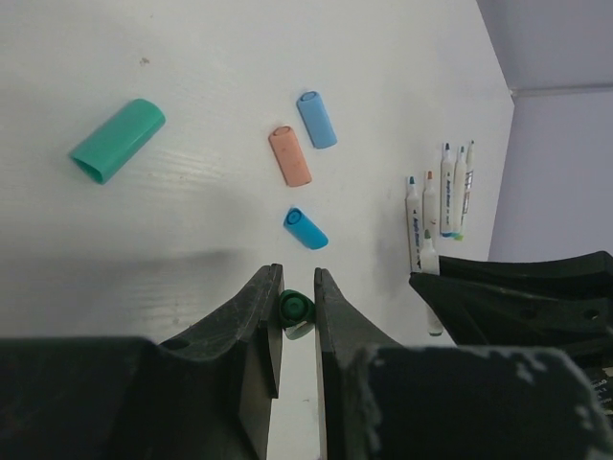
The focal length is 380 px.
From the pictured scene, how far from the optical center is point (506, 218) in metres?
0.764

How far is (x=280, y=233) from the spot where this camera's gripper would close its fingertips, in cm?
5.6

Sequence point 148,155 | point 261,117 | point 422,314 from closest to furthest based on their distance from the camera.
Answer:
1. point 148,155
2. point 261,117
3. point 422,314

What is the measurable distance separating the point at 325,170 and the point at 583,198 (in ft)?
2.236

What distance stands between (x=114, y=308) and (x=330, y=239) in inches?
5.60

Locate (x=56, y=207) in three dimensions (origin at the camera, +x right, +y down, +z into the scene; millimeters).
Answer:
(-78, -8, 113)

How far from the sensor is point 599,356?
0.217 m

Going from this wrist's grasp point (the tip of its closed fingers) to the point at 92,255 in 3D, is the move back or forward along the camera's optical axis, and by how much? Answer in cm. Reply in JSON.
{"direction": "back", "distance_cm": 2.6}

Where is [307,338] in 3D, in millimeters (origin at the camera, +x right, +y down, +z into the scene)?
(-2, 68, 241)

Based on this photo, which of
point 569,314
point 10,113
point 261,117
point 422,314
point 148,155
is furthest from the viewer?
point 422,314

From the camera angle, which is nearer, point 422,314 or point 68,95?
point 68,95

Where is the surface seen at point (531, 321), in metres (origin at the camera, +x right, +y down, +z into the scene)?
(0.135, 0.054, 0.228)

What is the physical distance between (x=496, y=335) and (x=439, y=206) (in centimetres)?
20.1

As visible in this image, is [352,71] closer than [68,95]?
No

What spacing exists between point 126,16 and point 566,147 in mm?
813

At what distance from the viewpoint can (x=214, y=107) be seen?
0.155 m

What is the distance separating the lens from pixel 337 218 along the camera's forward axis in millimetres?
249

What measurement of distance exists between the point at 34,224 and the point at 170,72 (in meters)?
0.069

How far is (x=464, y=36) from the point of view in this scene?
405mm

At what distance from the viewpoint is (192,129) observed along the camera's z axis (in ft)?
0.485

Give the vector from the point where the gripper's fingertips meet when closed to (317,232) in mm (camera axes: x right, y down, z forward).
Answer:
(9, -17, 65)

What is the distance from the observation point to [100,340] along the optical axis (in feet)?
0.114

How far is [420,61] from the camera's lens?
31.9cm

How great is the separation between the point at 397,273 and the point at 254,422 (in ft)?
0.940

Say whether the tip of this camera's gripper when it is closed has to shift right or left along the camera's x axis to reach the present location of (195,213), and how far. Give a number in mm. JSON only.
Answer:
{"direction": "left", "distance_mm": 43}

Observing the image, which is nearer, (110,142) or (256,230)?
(110,142)

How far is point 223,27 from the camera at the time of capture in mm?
152
